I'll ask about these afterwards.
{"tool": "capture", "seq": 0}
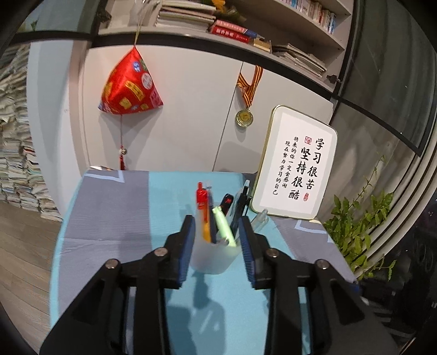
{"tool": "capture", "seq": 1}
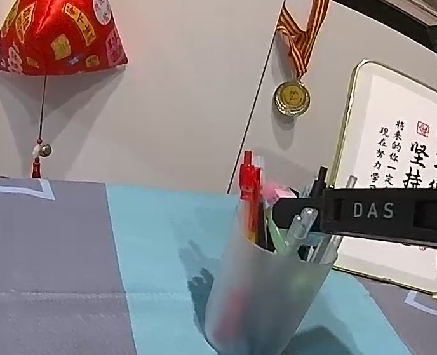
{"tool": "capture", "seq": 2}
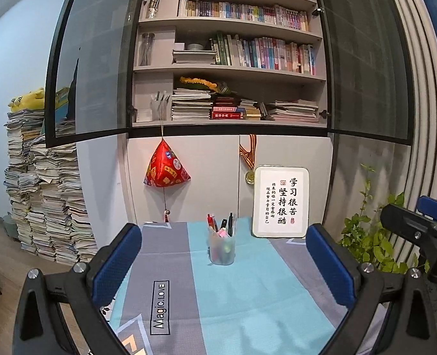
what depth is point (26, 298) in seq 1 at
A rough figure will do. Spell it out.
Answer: twenty-five centimetres
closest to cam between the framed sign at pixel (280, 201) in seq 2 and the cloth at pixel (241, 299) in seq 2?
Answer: the cloth
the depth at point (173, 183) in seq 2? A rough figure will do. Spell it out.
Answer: eighty-two centimetres
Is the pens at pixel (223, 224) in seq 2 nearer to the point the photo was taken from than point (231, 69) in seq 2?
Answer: yes
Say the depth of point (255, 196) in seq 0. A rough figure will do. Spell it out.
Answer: thirty-five centimetres
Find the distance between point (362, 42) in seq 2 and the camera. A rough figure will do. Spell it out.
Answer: fifty-seven centimetres
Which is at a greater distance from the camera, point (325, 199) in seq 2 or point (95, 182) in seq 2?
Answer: point (325, 199) in seq 2
